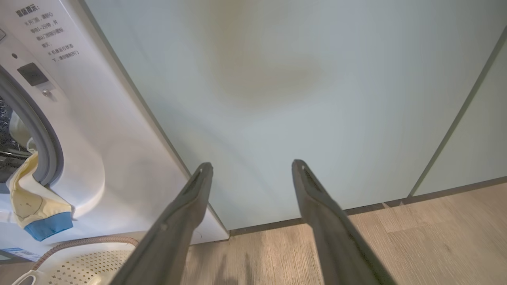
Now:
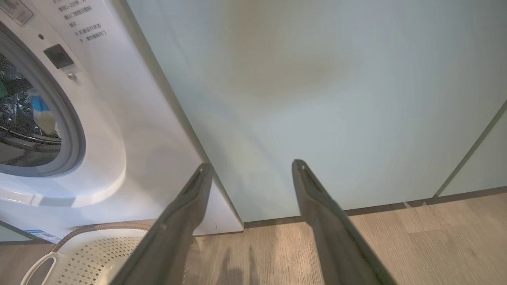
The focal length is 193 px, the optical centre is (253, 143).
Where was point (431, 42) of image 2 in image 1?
[388, 55]
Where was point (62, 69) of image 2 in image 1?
[37, 86]
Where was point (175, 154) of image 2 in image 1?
[154, 166]
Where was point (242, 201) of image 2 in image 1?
[225, 209]
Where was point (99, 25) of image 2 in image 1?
[71, 45]
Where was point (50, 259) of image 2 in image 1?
[30, 277]
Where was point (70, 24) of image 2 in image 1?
[43, 45]
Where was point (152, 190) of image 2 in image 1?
[133, 202]
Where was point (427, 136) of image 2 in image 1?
[395, 140]
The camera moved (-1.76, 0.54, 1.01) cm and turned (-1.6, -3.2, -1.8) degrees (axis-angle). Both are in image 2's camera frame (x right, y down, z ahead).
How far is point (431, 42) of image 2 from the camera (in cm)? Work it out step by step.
Same point in image 1: (388, 55)
Lens distortion: too large to triangulate
Depth by eye ~ 18.6 cm
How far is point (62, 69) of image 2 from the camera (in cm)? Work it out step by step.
Same point in image 1: (37, 86)
Lens distortion: too large to triangulate
Depth by eye ~ 20.9 cm
